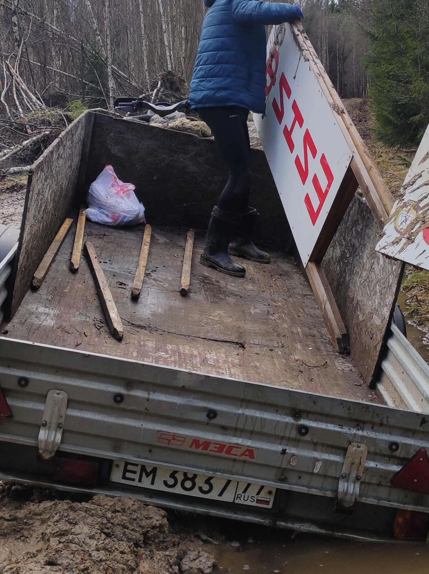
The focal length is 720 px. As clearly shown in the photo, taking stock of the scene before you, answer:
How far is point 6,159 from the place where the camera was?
39.4 ft

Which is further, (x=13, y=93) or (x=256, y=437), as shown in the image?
(x=13, y=93)

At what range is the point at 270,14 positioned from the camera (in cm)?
455

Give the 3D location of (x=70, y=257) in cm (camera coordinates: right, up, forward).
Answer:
(-90, 19, 446)

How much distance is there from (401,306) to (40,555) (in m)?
4.54

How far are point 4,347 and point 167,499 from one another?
0.85 meters

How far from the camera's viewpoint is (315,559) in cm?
283

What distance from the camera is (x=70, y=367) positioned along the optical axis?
252 centimetres

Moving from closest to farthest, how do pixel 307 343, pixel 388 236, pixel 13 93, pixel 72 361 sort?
pixel 72 361 < pixel 388 236 < pixel 307 343 < pixel 13 93

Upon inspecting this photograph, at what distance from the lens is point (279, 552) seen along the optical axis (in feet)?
9.44

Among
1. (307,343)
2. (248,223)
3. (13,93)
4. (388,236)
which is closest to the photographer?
(388,236)

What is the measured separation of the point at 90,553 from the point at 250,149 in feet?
11.4

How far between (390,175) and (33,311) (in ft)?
32.5

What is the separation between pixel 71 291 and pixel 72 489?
1.48m

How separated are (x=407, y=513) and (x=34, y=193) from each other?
87.8 inches

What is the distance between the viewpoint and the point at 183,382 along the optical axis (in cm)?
254

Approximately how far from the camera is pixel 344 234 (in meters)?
4.48

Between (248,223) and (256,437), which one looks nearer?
(256,437)

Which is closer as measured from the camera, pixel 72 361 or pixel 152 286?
pixel 72 361

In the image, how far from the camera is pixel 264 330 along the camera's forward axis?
3988 millimetres

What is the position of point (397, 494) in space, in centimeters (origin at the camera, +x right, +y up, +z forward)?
(67, -75, 271)

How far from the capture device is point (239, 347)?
3.72 metres

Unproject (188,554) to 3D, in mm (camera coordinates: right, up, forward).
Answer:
(-100, -992, 2784)
